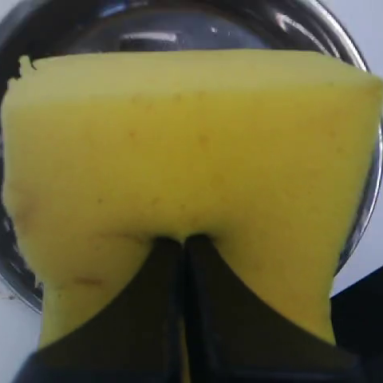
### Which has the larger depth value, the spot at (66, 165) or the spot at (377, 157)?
spot at (377, 157)

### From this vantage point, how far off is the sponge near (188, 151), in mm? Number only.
114

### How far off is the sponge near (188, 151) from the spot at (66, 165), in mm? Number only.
36

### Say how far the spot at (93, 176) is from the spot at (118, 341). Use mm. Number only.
59

